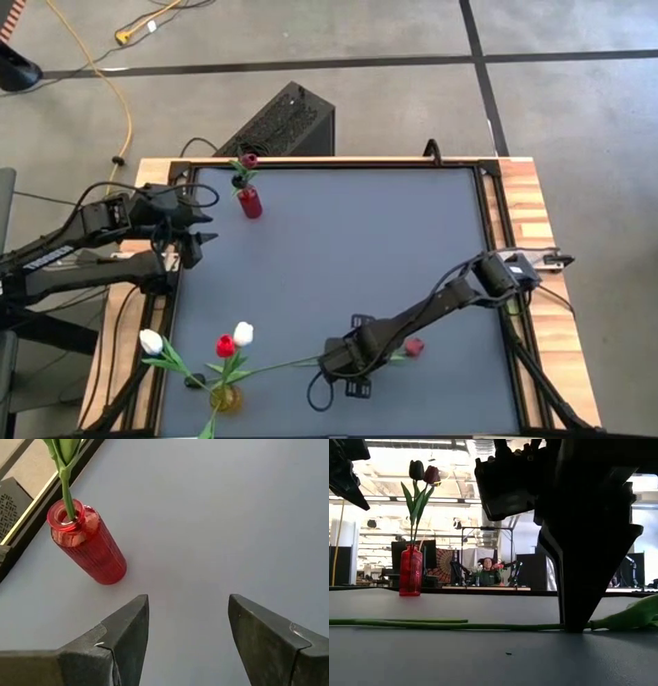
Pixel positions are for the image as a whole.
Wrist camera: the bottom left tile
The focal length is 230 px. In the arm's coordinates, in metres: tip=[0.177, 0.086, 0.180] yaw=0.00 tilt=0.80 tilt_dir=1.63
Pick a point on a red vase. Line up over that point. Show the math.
Red vase: at (86, 543)
Going straight down, the gripper lands at: (186, 647)
Offset right in the image ≈ -0.095 m
Offset up in the image ≈ 0.085 m
Image right, in the arm's axes = (cos(yaw), sin(yaw)) = (cos(0.00), sin(0.00)) = (1.000, 0.000)
Image up, in the arm's axes = (-sin(yaw), cos(yaw)) = (0.000, 1.000)
Move = offset right × image right + offset up × image up = -0.095 × (1.000, 0.000) + 0.085 × (0.000, 1.000) = (-0.095, 0.085) m
New position = tip + move = (0.177, 0.086) + (-0.095, 0.085) = (0.082, 0.171) m
Distance to move = √((-0.095)² + 0.085²) = 0.127 m
Already lined up (within 0.02 m)? 0.127 ≥ 0.02, so no
